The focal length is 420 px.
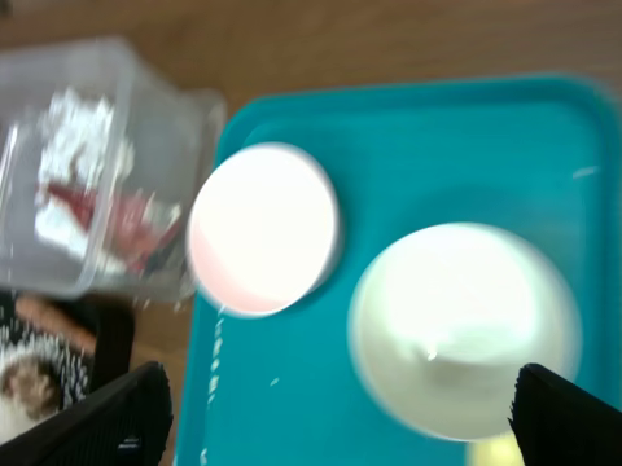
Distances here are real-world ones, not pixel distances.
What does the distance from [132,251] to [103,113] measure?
0.506ft

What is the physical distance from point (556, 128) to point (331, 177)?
0.531ft

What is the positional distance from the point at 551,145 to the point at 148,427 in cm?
27.7

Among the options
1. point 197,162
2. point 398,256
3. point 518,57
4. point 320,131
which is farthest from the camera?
point 197,162

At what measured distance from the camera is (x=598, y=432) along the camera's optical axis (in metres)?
0.06

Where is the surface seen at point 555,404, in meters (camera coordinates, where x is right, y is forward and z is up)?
(0.045, 0.075, -0.032)

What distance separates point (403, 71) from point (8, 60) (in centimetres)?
33.4

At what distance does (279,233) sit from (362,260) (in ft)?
0.22

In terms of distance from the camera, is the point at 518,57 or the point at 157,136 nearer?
the point at 518,57

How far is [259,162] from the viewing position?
331 mm

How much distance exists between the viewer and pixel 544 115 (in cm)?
26.8

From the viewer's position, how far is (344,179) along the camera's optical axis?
0.33 metres

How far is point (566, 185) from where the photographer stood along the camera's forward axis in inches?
10.09

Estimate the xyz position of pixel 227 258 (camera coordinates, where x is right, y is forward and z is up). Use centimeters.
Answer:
(-6.3, 32.7, -1.9)

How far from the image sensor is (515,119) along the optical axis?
0.904ft

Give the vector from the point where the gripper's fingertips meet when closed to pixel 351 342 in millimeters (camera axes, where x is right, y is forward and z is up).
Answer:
(24, 211, -45)

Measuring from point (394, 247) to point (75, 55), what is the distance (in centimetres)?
28.0

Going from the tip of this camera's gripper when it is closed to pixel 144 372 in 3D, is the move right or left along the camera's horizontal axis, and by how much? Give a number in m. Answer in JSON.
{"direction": "left", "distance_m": 0.041}

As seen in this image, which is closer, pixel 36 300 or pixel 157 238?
pixel 157 238

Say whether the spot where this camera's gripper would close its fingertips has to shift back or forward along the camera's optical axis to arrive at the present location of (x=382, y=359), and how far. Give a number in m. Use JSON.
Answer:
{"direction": "forward", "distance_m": 0.165}

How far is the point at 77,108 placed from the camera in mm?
400

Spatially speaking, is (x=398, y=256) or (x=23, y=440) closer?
(x=23, y=440)

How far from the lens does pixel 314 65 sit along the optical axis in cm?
35.7

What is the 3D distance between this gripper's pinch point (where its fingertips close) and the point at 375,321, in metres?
0.17

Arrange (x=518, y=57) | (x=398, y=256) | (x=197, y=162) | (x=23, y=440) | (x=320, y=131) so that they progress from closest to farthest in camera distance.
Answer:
(x=23, y=440) < (x=398, y=256) < (x=518, y=57) < (x=320, y=131) < (x=197, y=162)

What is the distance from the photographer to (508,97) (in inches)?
10.87

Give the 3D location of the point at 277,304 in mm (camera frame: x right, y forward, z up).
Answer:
(-23, 301, -51)
